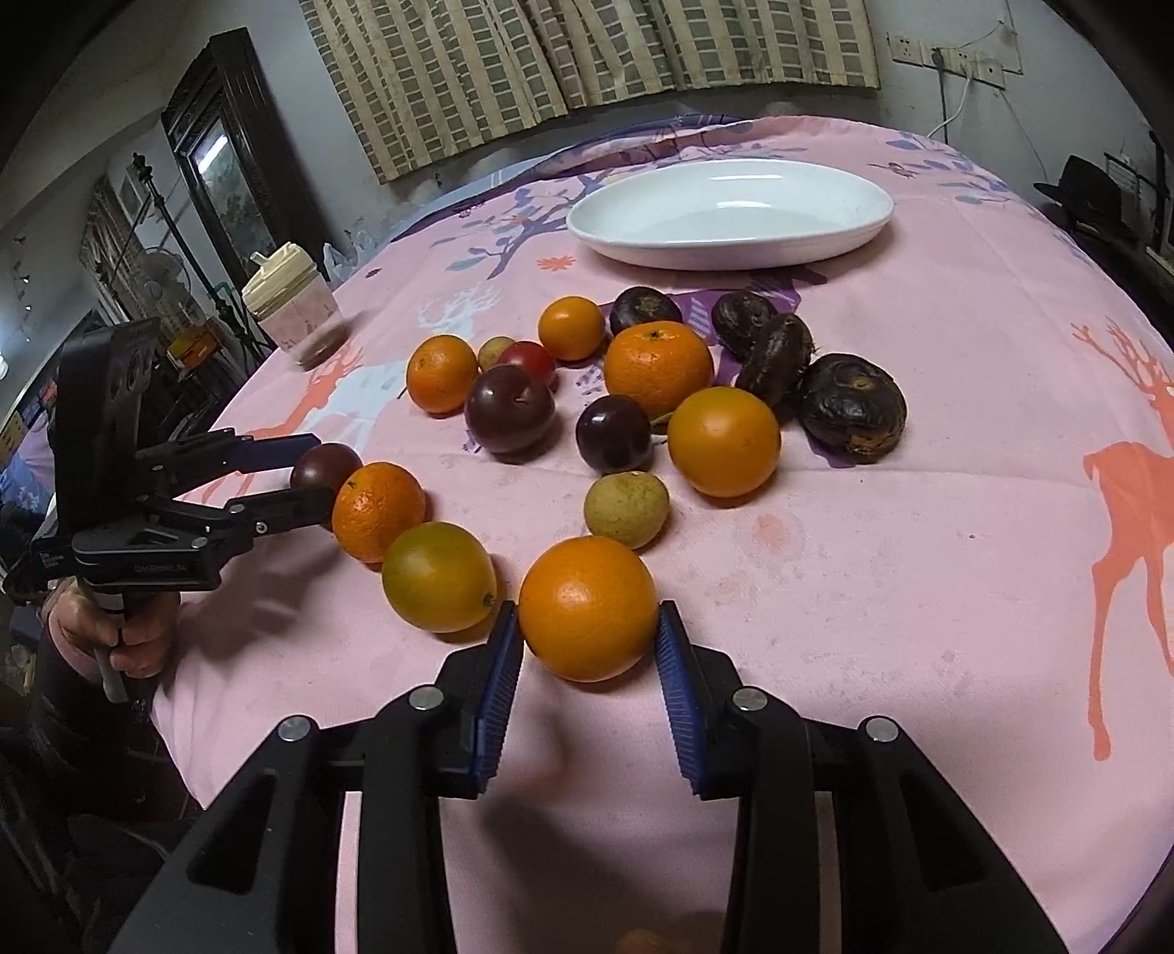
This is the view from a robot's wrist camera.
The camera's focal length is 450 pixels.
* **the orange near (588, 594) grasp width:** 3.5 cm.
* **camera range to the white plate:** 31.9 cm.
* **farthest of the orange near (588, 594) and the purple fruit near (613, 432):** The purple fruit.
